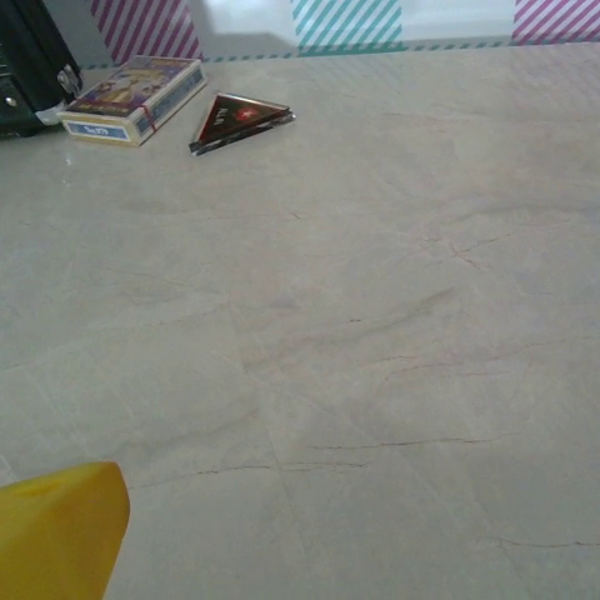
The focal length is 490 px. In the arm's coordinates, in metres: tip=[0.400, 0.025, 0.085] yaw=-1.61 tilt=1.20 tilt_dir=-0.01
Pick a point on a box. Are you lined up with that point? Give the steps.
Box: pixel (133, 103)
Going straight down, the gripper lands at: (388, 581)
Gap right in the picture ≈ -0.159 m
Gap up in the picture ≈ 0.279 m
Picture right, in the arm's axes = (cos(yaw), sin(yaw)) = (cos(-1.61), sin(-1.61)) = (-0.039, -0.999)
Picture up, in the arm's axes = (-sin(yaw), cos(yaw)) = (0.999, -0.039)
Move = gap right · picture right + gap up · picture up = -0.159 · (-0.039, -0.999) + 0.279 · (0.999, -0.039) = (0.285, 0.148) m
New position = tip + move = (0.400, 0.025) + (0.285, 0.148) = (0.685, 0.173) m
Distance to move = √(0.285² + 0.148²) = 0.321 m
Lined up (within 0.02 m)? 0.321 ≥ 0.02, so no
